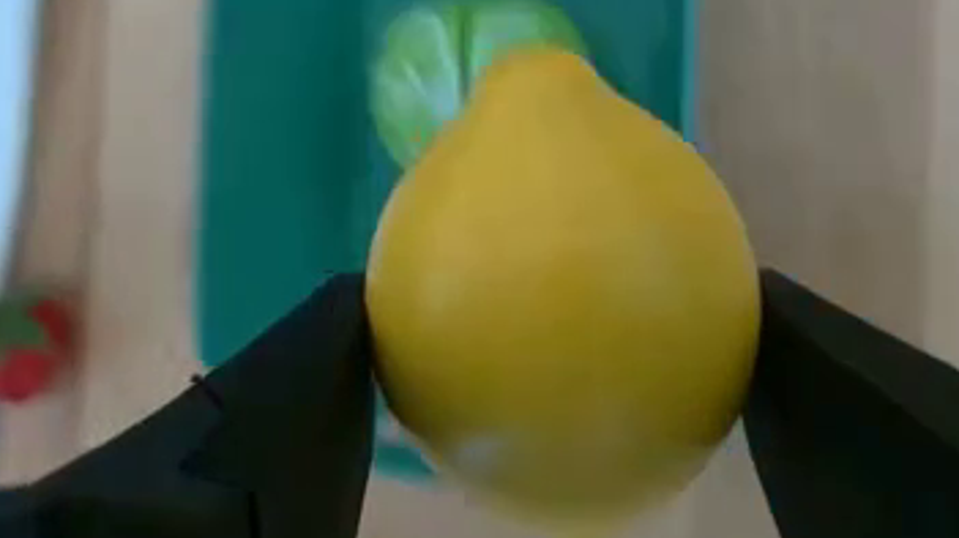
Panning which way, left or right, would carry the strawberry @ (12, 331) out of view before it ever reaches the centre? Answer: right
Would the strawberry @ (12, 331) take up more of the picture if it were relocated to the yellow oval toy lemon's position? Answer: yes
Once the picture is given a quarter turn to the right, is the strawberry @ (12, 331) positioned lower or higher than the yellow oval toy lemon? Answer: higher
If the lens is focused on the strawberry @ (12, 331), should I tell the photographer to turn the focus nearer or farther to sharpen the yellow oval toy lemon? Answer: nearer
